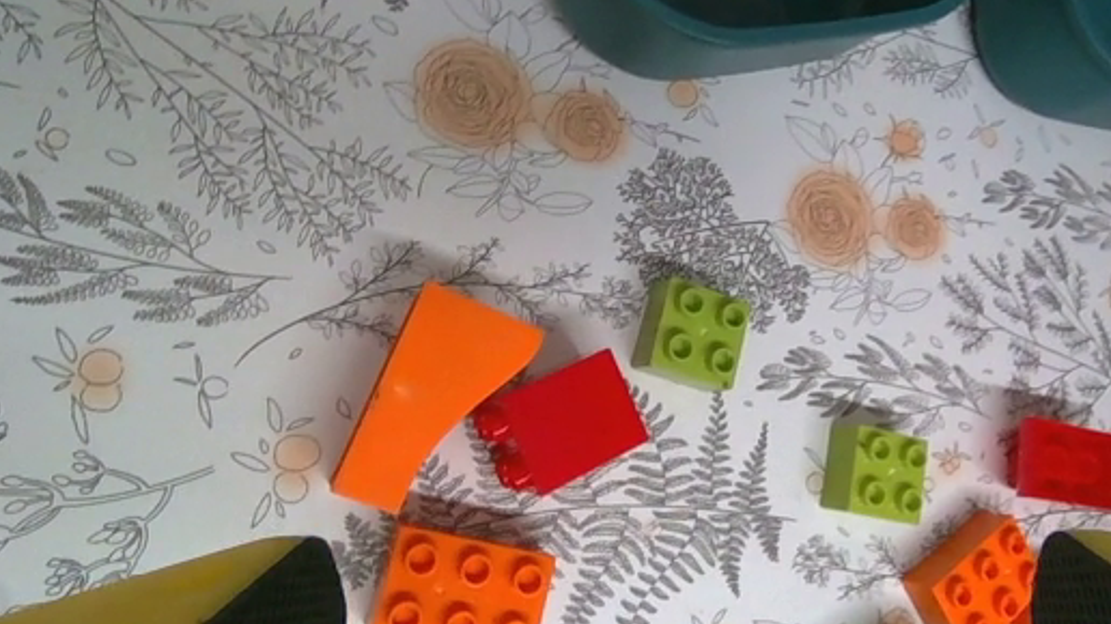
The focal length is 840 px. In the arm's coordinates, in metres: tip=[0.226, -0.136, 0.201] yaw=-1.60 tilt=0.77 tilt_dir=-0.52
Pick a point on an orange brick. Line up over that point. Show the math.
Orange brick: at (459, 597)
Where the gripper would land: (431, 495)
Offset right in the image ≈ 0.006 m
Offset up in the image ≈ -0.028 m
Image right, in the arm's axes = (cos(yaw), sin(yaw)) = (cos(-1.60), sin(-1.60)) = (-0.029, -1.000)
Image up, in the arm's axes = (-sin(yaw), cos(yaw)) = (1.000, -0.029)
Move = offset right · image right + offset up · image up = 0.006 · (-0.029, -1.000) + (-0.028) · (1.000, -0.029) = (-0.028, -0.005) m
Goal = tip + move = (0.226, -0.136) + (-0.028, -0.005) = (0.198, -0.141) m
Distance to move = √((-0.028)² + (-0.005)²) = 0.028 m
Lined up before moving (within 0.02 m)? 0.028 ≥ 0.02, so no
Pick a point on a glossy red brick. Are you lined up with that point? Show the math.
Glossy red brick: at (556, 427)
Where the gripper would land: (431, 495)
Offset right in the image ≈ 0.030 m
Offset up in the image ≈ 0.020 m
Image right, in the arm's axes = (cos(yaw), sin(yaw)) = (cos(-1.60), sin(-1.60)) = (-0.029, -1.000)
Image up, in the arm's axes = (-sin(yaw), cos(yaw)) = (1.000, -0.029)
Move = offset right · image right + offset up · image up = 0.030 · (-0.029, -1.000) + 0.020 · (1.000, -0.029) = (0.019, -0.031) m
Goal = tip + move = (0.226, -0.136) + (0.019, -0.031) = (0.245, -0.167) m
Distance to move = √(0.019² + (-0.031)²) = 0.036 m
Lined up (within 0.02 m)? 0.036 ≥ 0.02, so no
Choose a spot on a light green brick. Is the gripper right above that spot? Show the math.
Light green brick: at (875, 468)
Where the gripper would land: (431, 495)
Offset right in the image ≈ 0.153 m
Offset up in the image ≈ 0.005 m
Image right, in the arm's axes = (cos(yaw), sin(yaw)) = (cos(-1.60), sin(-1.60)) = (-0.029, -1.000)
Image up, in the arm's axes = (-sin(yaw), cos(yaw)) = (1.000, -0.029)
Move = offset right · image right + offset up · image up = 0.153 · (-0.029, -1.000) + 0.005 · (1.000, -0.029) = (0.001, -0.153) m
Goal = tip + move = (0.226, -0.136) + (0.001, -0.153) = (0.227, -0.289) m
Distance to move = √(0.001² + (-0.153)²) = 0.153 m
Lined up (within 0.02 m)? 0.153 ≥ 0.02, so no
